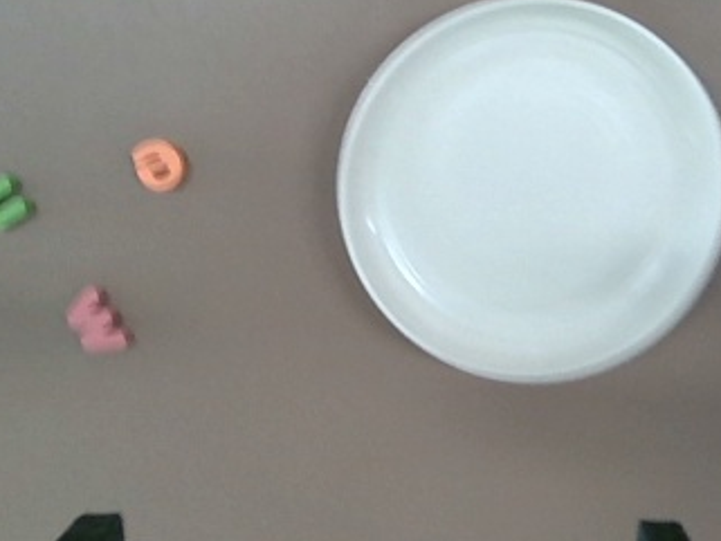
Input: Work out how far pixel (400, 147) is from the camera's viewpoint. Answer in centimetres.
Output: Estimated at 45.3 cm.
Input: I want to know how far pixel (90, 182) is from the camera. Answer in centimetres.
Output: I'd say 49.2 cm.
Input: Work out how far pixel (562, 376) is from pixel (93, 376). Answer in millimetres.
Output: Somewhere around 266 mm.
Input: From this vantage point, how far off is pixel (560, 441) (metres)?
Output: Estimated at 0.490 m.
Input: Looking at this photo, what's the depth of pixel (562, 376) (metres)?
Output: Roughly 0.462 m.
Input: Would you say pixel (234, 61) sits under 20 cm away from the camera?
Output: No.
